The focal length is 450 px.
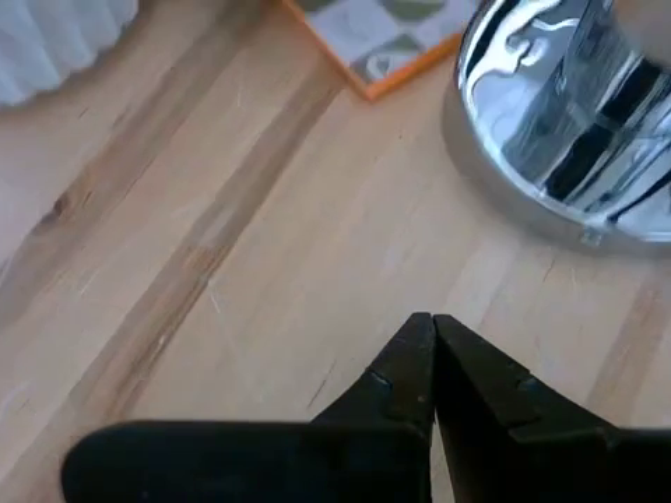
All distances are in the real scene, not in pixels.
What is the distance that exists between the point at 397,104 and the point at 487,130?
0.03m

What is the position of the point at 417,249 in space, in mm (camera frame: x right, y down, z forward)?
(24, -1, 128)

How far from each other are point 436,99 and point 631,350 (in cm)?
9.3

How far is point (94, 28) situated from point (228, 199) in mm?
70

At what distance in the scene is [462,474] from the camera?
7.4 centimetres

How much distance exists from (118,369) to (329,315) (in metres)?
0.06

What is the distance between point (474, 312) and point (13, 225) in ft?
0.46

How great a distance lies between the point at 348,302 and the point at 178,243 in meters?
0.05

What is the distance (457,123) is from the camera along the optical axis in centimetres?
13.2

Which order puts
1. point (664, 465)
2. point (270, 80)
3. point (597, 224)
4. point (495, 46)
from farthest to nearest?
point (270, 80) → point (495, 46) → point (597, 224) → point (664, 465)

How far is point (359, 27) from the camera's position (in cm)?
15.1

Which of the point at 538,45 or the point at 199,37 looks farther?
the point at 199,37

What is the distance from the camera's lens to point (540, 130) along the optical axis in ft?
0.40

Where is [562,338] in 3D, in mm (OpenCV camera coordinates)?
(61, 23, 116)

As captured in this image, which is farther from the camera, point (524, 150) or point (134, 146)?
point (134, 146)

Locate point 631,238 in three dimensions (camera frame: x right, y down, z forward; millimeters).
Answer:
(77, -3, 111)

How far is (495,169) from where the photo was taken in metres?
0.12

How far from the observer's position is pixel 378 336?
122 mm

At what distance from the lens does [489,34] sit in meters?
0.13

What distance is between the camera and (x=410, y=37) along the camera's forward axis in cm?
14.7

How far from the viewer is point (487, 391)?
0.210ft

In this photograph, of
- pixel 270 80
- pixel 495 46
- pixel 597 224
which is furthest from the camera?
pixel 270 80

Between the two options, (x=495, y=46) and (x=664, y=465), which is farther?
(x=495, y=46)
